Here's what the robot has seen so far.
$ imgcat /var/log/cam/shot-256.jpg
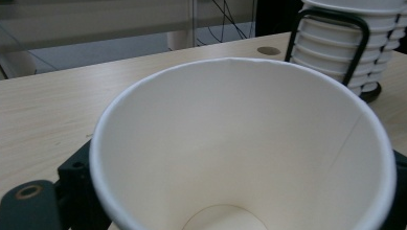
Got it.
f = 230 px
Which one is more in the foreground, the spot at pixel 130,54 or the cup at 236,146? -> cup at 236,146
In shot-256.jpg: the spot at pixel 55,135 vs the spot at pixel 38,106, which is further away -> spot at pixel 38,106
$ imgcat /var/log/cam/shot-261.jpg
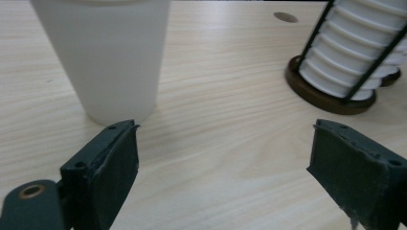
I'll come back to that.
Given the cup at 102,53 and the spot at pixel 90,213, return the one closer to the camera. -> spot at pixel 90,213
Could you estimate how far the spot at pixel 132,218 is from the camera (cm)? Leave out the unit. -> 14.2
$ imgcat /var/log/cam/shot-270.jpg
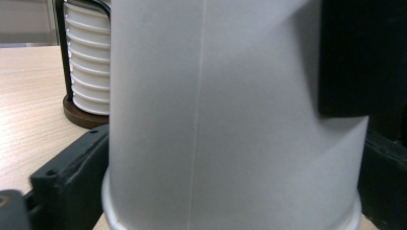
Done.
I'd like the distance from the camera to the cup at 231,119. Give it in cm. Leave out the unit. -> 4.8
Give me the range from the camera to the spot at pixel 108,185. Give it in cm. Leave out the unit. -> 7.0
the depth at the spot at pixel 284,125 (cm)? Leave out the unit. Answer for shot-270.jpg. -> 4.8
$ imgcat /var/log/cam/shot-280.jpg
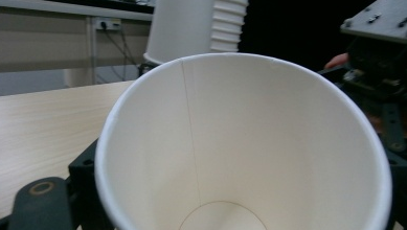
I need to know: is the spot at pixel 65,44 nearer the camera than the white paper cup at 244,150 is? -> No.
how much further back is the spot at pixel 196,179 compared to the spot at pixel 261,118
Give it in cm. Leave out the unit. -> 2.7
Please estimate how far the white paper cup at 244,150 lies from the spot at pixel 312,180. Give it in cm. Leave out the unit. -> 4.4
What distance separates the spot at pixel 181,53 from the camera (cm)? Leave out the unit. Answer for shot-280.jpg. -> 26.4
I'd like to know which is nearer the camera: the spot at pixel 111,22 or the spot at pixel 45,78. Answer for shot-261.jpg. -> spot at pixel 111,22
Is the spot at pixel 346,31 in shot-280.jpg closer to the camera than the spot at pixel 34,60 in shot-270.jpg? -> Yes.
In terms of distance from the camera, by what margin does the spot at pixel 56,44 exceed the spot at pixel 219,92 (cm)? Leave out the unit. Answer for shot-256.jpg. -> 129.2
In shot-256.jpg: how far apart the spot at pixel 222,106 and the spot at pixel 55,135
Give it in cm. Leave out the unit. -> 22.7
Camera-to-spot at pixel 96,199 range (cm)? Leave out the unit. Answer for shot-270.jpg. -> 7.1
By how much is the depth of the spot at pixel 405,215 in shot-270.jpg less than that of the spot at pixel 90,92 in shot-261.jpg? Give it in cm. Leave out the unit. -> 9.9
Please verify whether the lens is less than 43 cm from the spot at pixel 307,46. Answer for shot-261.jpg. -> Yes.
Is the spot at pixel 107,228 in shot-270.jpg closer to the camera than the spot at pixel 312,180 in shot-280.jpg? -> No.
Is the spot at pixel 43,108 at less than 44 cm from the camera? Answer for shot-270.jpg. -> Yes.
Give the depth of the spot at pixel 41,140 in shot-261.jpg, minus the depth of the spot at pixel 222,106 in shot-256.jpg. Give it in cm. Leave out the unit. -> 4.4
